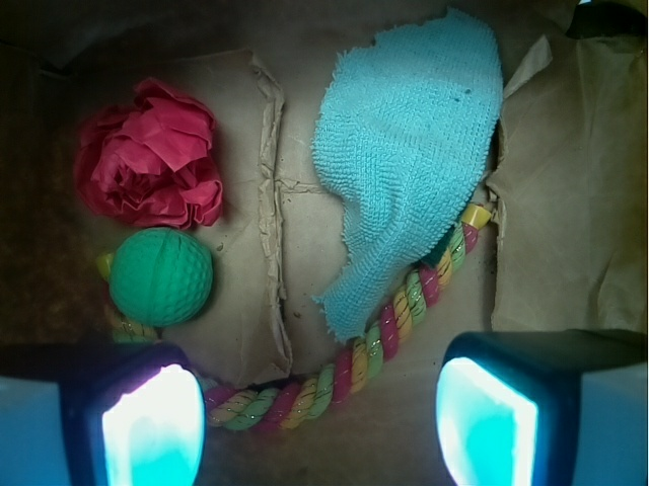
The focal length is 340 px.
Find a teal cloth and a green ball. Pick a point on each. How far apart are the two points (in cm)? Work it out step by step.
Teal cloth: pixel (412, 143), depth ≈ 12.3 cm
Green ball: pixel (161, 275), depth ≈ 12.9 cm
Gap across the image ≈ 10.7 cm
Depth gap = 12.9 - 12.3 = 0.6 cm
Distance = √(gap across the image² + depth gap²) = √(10.7² + 0.6²) = 10.7 cm
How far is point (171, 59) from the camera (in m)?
0.150
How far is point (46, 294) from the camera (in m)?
0.141
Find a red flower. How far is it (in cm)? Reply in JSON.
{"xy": [151, 167], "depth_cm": 10.9}
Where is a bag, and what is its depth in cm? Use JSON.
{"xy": [568, 243], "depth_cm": 16.1}
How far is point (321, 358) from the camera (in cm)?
17.0
